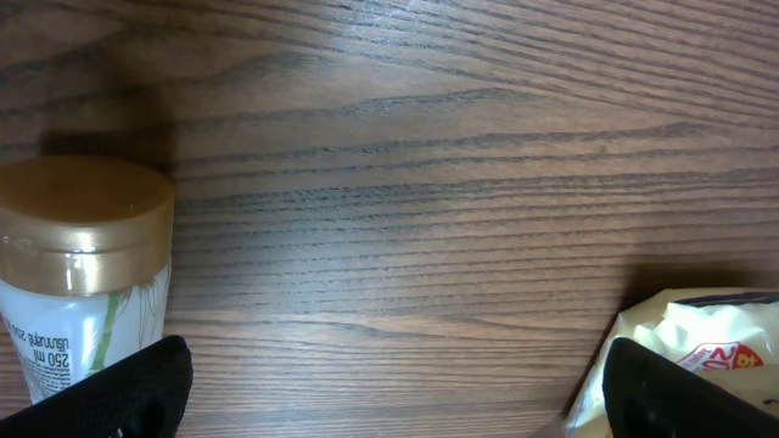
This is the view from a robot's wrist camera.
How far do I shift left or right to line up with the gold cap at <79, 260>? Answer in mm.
left 87 mm
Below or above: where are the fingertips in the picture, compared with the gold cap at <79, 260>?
below
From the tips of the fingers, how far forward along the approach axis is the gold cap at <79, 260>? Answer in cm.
2.4 cm
